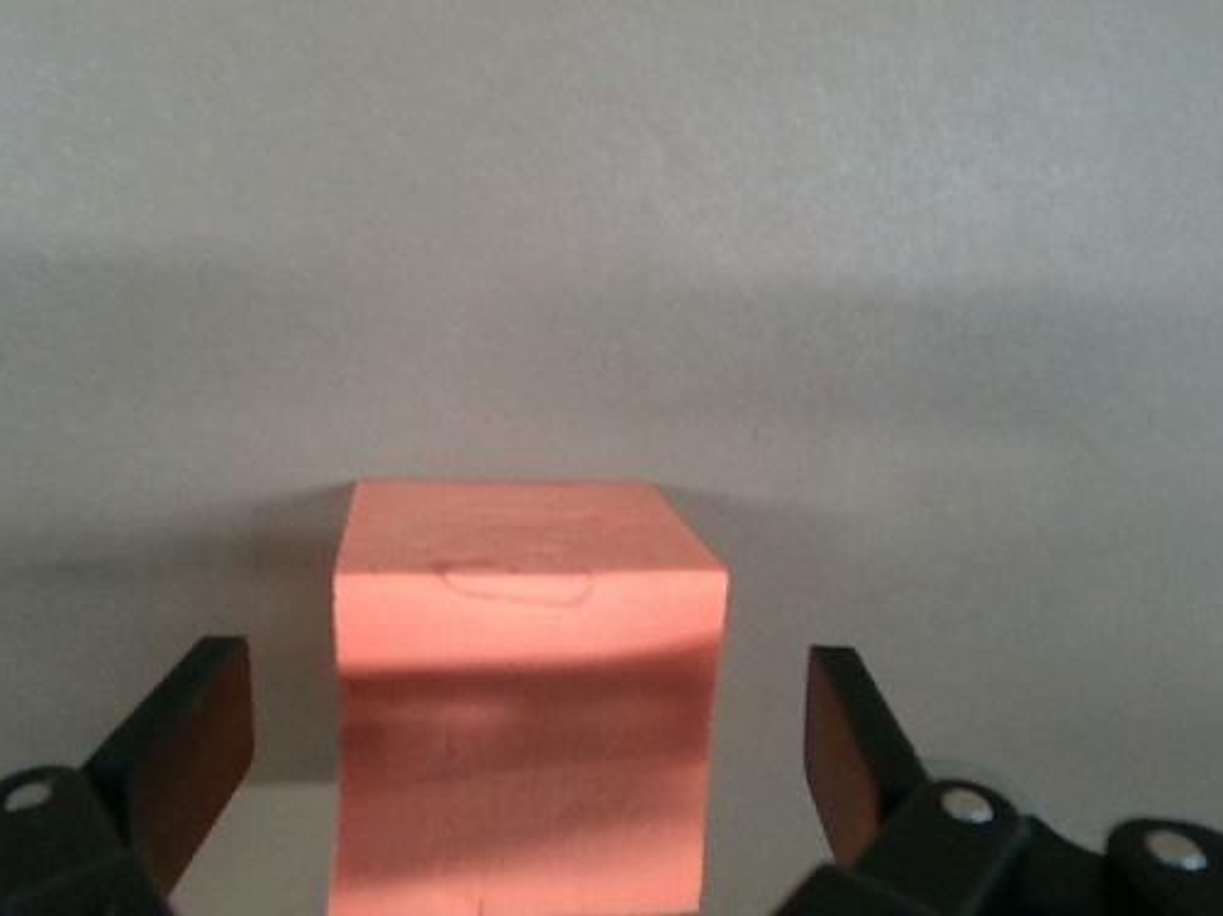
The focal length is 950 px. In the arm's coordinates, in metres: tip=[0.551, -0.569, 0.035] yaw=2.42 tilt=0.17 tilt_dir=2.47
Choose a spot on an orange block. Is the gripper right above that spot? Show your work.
Orange block: pixel (529, 629)
Where the gripper would land: (530, 698)
Error right in the picture ≈ -0.002 m
Error up in the picture ≈ 0.020 m
Picture right, in the arm's axes = (cos(yaw), sin(yaw)) = (cos(2.42), sin(2.42)) = (-0.751, 0.661)
Picture up, in the arm's axes = (-sin(yaw), cos(yaw)) = (-0.661, -0.751)
Move = error right × picture right + error up × picture up = -0.002 × (-0.751, 0.661) + 0.020 × (-0.661, -0.751) = (-0.012, -0.016) m
Target = tip + move = (0.551, -0.569) + (-0.012, -0.016) = (0.539, -0.585) m
Length of the move = √((-0.012)² + (-0.016)²) = 0.02000 m
Lined up (within 0.02 m)? 0.02000 ≥ 0.02, so no
